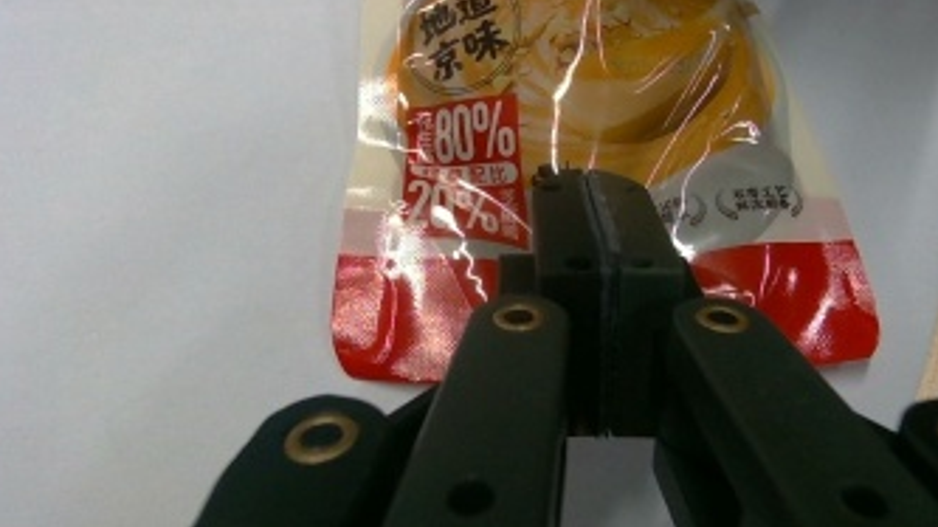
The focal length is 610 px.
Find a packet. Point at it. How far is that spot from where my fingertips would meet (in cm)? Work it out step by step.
Where the fingertips would meet: pixel (598, 253), depth ≈ 11.2 cm
Packet: pixel (567, 52), depth ≈ 11.9 cm
Ahead = object depth − fingertip depth = 11.9 − 11.2 = 0.7 cm
Right of the fingertips ≈ -0.5 cm
Down from the fingertips ≈ -3.9 cm
Total distance = √(ahead² + right² + down²) = √(0.7² + (-0.5)² + (-3.9)²) = 4.0 cm
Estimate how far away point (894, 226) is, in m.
0.125
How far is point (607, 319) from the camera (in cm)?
8.0
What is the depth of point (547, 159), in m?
0.103
